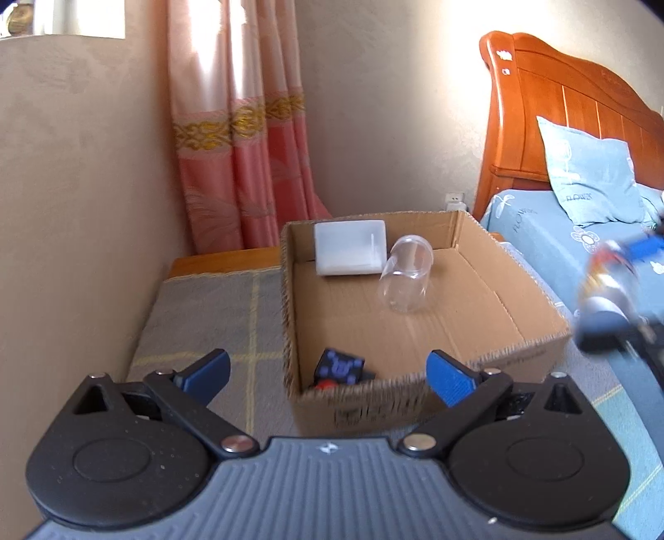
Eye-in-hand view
- Which one is less deep in the scene, the surface at column 484, row 246 or the surface at column 266, row 369?
- The surface at column 266, row 369.
- Which is nearer in depth, the surface at column 73, row 234 or the surface at column 147, row 130?
- The surface at column 73, row 234.
- Is the gap between the camera and the surface at column 346, row 309 smaller than 200 millimetres? Write 1 for yes and 0 for no.
- 0
